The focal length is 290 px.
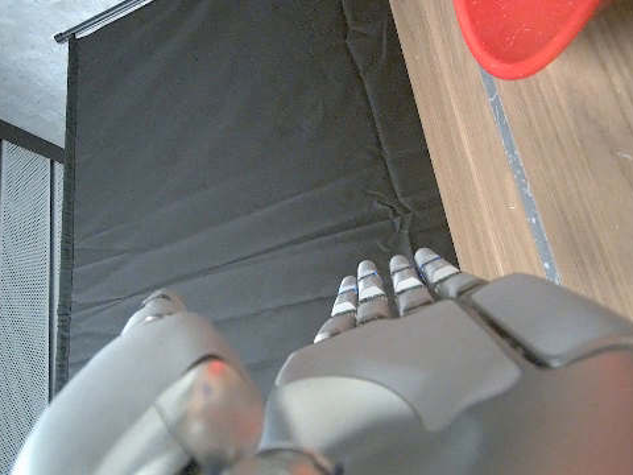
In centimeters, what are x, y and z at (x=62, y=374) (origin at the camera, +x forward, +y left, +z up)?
(65.7, 55.1, -27.4)

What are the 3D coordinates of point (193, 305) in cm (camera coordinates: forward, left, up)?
(61.4, 25.3, -12.9)

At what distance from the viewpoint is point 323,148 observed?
614 mm

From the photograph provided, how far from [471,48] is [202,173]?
60.8 cm

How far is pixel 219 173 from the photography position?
66.9cm

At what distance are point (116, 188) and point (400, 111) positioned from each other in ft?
2.237

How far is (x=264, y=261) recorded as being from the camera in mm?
594

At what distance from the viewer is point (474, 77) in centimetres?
31.1

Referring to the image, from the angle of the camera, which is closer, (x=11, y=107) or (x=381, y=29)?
(x=381, y=29)

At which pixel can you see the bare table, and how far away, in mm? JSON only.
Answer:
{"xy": [627, 210], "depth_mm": 158}

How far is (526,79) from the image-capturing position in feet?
0.734

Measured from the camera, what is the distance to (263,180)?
636mm

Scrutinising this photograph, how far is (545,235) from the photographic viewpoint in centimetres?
23.8

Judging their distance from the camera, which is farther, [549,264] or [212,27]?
[212,27]

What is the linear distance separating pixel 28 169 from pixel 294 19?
1392 mm

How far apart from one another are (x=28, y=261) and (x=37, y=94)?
2.022 ft

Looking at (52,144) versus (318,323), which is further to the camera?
(52,144)

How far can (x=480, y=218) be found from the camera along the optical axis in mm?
368
